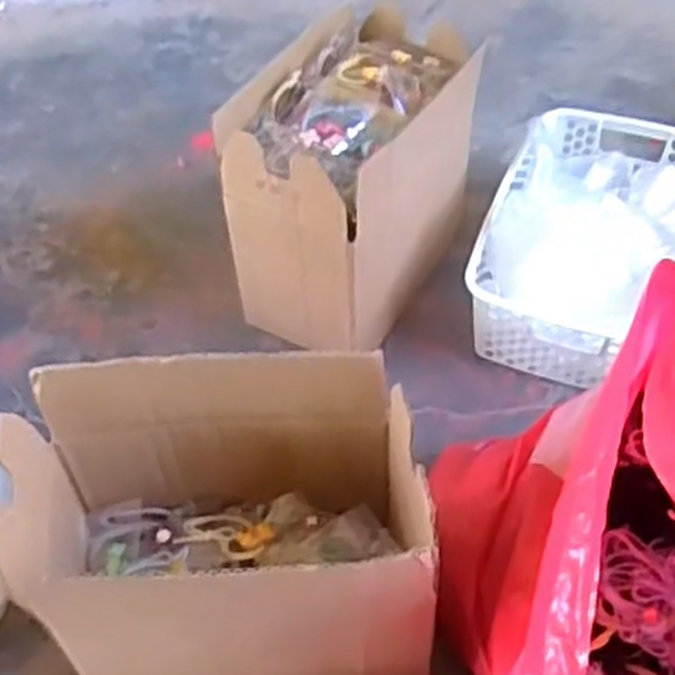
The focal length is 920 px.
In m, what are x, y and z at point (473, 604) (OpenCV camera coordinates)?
(0.094, 0.183, 0.626)

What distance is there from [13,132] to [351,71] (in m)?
0.51

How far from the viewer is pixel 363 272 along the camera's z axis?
2.503 feet

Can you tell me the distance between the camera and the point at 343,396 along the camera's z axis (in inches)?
23.31

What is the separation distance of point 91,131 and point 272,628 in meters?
0.76

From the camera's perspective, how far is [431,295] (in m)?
0.91

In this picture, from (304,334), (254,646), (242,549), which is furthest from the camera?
(304,334)

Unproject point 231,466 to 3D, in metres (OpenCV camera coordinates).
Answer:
(-0.075, 0.091, 0.648)

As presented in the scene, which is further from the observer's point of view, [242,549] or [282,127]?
[282,127]

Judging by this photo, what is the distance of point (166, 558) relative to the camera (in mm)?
632

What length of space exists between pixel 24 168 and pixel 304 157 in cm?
50.7

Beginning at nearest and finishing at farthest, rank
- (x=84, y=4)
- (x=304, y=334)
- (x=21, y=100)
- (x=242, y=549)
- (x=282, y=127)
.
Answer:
(x=242, y=549) → (x=282, y=127) → (x=304, y=334) → (x=21, y=100) → (x=84, y=4)

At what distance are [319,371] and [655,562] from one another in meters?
0.24

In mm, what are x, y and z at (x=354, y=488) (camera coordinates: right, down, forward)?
(12, 110, 665)

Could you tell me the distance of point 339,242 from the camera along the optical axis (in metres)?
0.73

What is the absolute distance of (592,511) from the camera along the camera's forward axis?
454mm

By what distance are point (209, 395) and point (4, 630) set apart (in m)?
0.28

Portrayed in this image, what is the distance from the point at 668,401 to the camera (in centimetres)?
49.4

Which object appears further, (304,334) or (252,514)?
(304,334)

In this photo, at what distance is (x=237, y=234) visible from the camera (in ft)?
2.65

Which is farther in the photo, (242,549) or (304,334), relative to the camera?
(304,334)

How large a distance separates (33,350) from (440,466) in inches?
16.16

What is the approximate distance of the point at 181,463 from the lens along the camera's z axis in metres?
0.64
